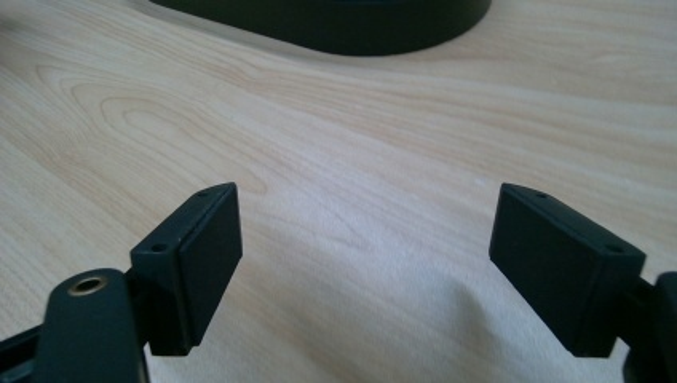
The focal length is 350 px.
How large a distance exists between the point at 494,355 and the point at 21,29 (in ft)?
1.189

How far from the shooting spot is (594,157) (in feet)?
0.460

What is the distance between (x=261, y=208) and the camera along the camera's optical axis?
0.140 meters

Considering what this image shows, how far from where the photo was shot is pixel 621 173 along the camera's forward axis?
0.135 meters

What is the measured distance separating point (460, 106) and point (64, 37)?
27.2cm

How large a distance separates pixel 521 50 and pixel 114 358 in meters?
0.214

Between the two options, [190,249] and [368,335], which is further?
[368,335]

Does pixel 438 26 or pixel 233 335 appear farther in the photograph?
pixel 438 26

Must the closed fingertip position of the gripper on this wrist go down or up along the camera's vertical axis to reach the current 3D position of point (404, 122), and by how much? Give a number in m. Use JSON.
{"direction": "up", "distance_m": 0.039}

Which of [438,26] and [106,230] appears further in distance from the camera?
[438,26]

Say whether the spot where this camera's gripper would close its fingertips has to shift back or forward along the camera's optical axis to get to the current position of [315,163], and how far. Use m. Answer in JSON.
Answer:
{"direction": "forward", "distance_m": 0.040}

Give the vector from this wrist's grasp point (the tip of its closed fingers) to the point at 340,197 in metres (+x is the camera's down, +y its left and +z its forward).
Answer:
(-0.004, 0.008, 0.028)

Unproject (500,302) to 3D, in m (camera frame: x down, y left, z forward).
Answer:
(0.035, -0.052, 0.110)

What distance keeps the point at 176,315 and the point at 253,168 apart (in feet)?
0.308

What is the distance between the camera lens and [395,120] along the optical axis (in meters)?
0.163

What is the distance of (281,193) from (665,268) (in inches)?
5.32

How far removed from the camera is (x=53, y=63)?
8.84 inches

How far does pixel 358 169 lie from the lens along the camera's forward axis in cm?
14.8

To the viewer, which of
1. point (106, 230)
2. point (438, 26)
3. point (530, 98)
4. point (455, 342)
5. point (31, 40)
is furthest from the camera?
point (31, 40)

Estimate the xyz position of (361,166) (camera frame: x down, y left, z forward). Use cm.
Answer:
(-1.0, -1.0, 14.9)

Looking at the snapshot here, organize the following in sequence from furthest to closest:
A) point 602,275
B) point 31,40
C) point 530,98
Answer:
point 31,40 > point 530,98 > point 602,275

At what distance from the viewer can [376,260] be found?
12.3 centimetres

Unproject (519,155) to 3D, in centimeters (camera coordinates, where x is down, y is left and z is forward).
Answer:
(-1.5, -7.6, 14.4)

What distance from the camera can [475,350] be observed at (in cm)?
10.3

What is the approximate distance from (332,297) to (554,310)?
6.5cm

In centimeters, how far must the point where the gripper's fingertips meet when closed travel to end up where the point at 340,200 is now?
2.8

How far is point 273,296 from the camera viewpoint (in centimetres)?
11.8
